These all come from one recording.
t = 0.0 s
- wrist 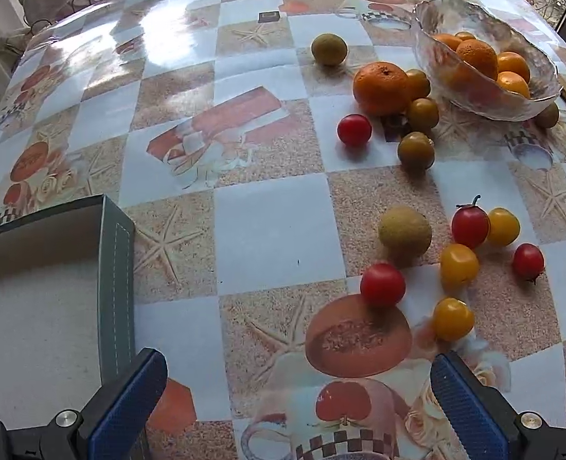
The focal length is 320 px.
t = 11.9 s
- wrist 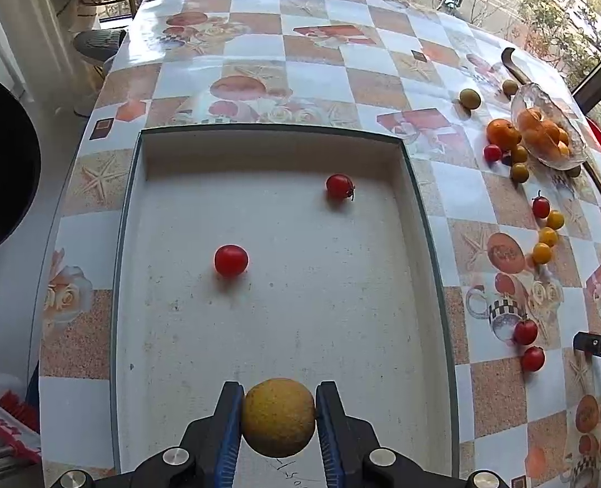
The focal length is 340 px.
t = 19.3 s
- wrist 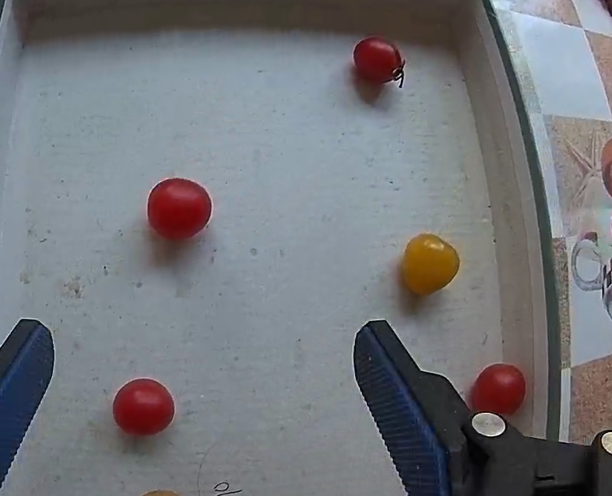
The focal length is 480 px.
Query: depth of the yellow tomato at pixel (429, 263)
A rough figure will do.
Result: 0.17 m
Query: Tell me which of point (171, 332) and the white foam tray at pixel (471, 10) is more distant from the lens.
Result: the white foam tray at pixel (471, 10)
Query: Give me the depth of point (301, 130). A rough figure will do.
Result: 0.19 m
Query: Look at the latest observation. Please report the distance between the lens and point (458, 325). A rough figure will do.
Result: 0.19 m
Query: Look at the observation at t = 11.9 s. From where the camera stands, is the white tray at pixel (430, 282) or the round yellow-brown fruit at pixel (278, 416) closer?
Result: the round yellow-brown fruit
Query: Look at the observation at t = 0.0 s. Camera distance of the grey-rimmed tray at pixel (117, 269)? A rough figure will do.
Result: 0.14 m
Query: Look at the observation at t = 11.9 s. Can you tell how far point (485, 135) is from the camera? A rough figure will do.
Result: 0.36 m
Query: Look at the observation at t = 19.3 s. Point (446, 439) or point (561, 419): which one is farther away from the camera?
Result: point (561, 419)
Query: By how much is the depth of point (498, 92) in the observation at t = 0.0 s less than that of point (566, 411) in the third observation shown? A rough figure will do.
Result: 0.05 m
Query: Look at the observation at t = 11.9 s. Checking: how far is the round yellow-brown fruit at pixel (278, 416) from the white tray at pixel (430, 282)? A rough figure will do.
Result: 0.17 m
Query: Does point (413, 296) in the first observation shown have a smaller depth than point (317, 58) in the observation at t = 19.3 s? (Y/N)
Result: Y
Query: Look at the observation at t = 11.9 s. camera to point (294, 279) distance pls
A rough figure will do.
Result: 0.23 m
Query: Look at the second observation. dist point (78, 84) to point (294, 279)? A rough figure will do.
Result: 1.10 m
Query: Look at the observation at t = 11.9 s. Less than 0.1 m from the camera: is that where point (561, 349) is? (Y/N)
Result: N
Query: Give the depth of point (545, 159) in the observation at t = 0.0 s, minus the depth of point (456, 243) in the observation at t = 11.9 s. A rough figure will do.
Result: -0.10 m
